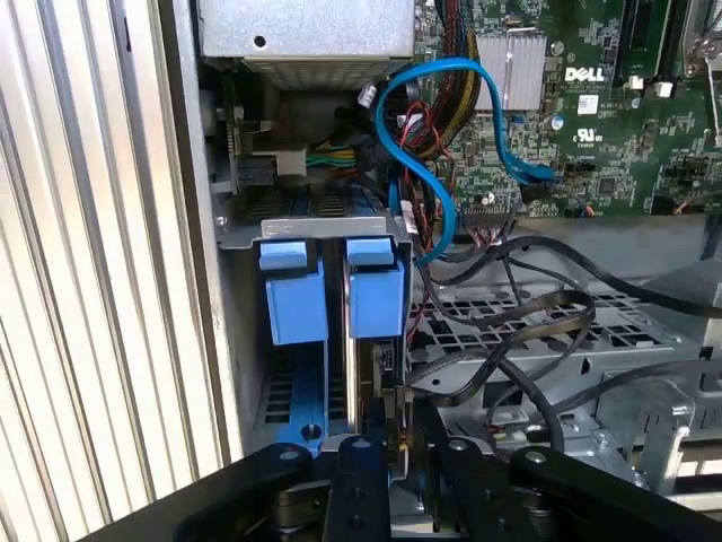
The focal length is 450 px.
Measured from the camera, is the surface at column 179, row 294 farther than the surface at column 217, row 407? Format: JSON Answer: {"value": true}
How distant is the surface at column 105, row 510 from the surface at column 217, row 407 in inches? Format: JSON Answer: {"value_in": 11.0}
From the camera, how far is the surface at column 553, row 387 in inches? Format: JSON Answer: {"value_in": 10.4}
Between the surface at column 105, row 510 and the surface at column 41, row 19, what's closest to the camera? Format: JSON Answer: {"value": "surface at column 41, row 19"}
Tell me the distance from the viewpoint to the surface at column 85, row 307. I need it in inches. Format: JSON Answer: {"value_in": 12.0}
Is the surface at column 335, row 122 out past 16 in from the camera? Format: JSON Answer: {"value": false}
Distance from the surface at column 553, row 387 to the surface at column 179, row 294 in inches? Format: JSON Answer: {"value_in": 9.8}
